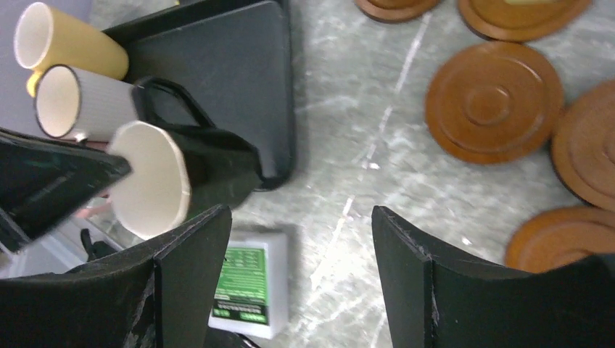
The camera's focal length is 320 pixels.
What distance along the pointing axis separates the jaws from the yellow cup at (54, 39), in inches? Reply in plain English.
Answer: The remaining forward travel before the fingers are even with the yellow cup at (54, 39) is 11 inches.
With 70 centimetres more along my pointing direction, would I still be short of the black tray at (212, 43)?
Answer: no
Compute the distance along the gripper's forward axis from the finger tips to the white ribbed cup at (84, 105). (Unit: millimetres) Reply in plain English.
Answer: In the gripper's forward direction, the gap from the tips to the white ribbed cup at (84, 105) measures 210 millimetres.
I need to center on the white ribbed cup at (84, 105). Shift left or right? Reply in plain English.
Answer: Measured against the claw, the white ribbed cup at (84, 105) lies left.
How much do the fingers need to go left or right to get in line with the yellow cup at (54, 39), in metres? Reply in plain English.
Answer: In the left-right direction, the yellow cup at (54, 39) is displaced from the claw by 0.30 metres left.
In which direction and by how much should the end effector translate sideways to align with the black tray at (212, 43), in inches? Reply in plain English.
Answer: For the fingers to line up with the black tray at (212, 43), the hand should shift 5 inches left.
